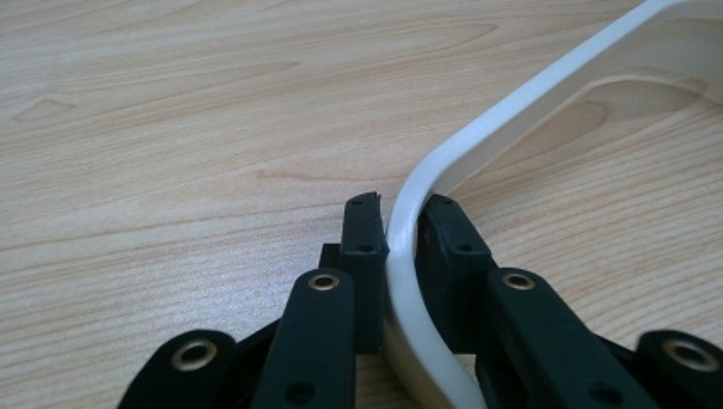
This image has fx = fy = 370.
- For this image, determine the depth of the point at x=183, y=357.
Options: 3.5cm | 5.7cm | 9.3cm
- 5.7cm
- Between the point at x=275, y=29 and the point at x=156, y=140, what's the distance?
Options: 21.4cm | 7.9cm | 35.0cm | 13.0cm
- 7.9cm
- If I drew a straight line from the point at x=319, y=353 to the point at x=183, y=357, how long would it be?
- 2.2cm
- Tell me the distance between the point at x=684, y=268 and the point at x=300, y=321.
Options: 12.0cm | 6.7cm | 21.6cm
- 12.0cm
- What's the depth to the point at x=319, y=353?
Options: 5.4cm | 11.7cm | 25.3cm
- 5.4cm
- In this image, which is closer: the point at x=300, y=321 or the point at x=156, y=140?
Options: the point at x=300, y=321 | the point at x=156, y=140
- the point at x=300, y=321
